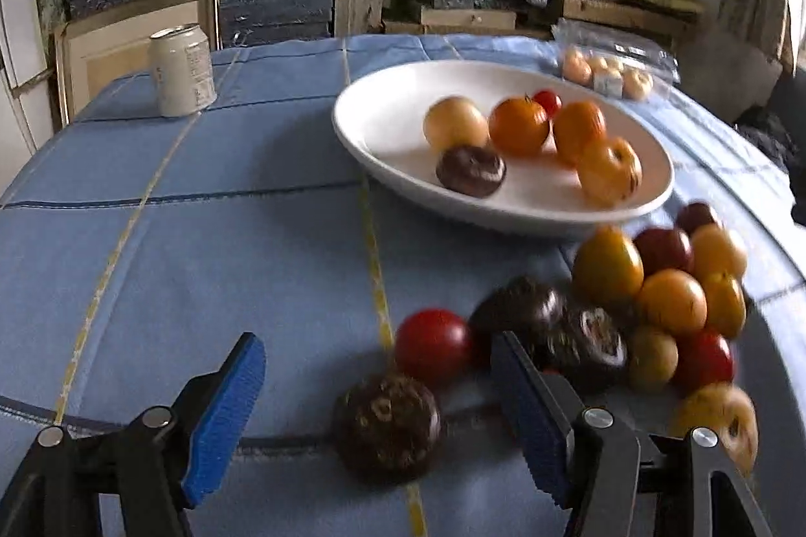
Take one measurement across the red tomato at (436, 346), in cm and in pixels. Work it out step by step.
Actual size: about 3.1 cm
Opposite edges: (399, 326), (469, 364)
Size in pixels = sqrt((469 - 399)^2 + (364 - 326)^2) = 80 px
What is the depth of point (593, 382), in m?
0.138
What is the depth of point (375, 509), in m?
0.115
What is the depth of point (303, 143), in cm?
30.6
